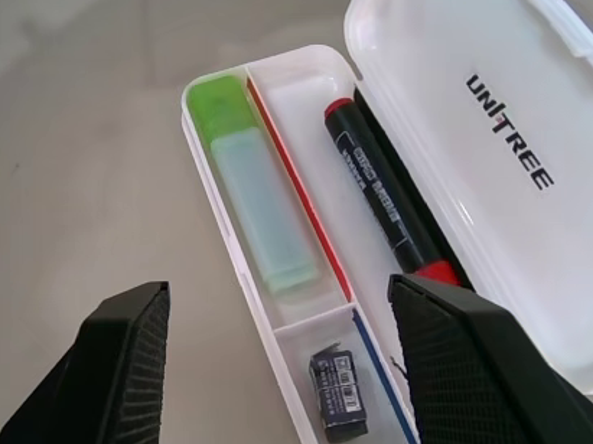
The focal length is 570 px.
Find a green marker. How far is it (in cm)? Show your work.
Location: (227, 123)
Edges: (228, 194), (279, 172)
Size in pixels = √((279 - 228)² + (194 - 172)²) = 56 px
True size ≈ 2.7 cm
Distance = focal length × true size / size in pixels = 570 × 2.7 / 56 = 27.5 cm
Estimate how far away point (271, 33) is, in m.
0.334
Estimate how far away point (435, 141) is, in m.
0.263
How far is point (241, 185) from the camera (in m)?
0.273
